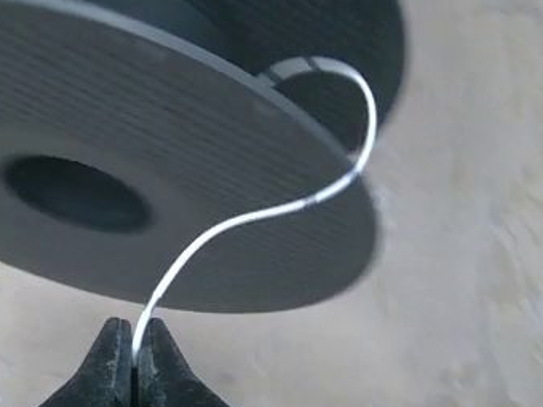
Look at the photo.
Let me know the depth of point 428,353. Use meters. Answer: 0.417
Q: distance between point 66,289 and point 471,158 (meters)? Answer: 0.273
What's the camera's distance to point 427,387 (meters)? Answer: 0.407
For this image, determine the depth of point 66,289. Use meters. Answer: 0.419
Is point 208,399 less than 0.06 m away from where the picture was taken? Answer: no
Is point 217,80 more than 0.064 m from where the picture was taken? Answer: yes
